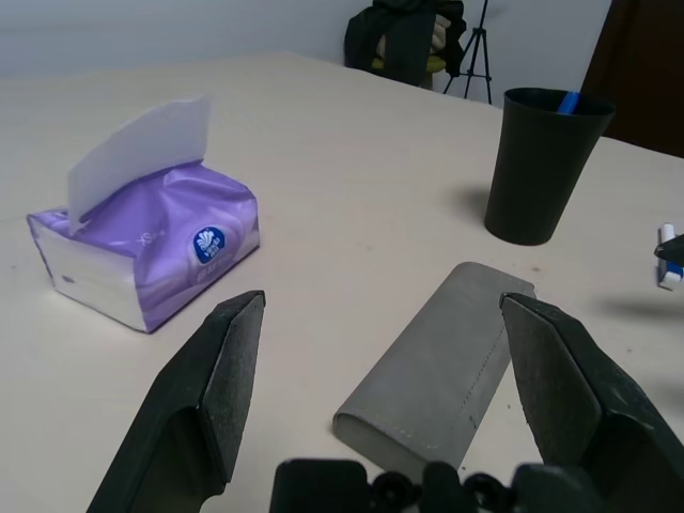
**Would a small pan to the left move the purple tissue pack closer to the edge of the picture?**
No.

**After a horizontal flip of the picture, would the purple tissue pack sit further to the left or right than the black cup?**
Right.

